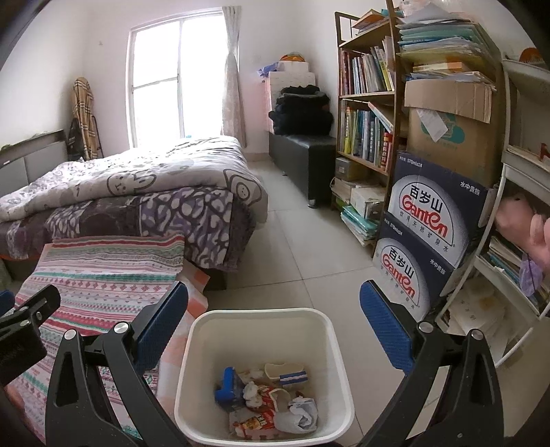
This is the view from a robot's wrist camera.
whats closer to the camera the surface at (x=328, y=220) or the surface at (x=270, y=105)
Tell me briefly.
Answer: It looks like the surface at (x=328, y=220) is nearer.
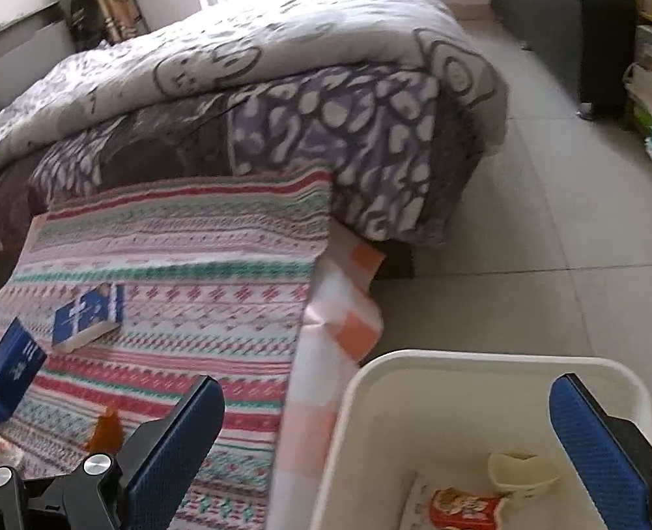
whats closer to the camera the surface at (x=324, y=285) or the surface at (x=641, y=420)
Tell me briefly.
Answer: It looks like the surface at (x=641, y=420) is nearer.
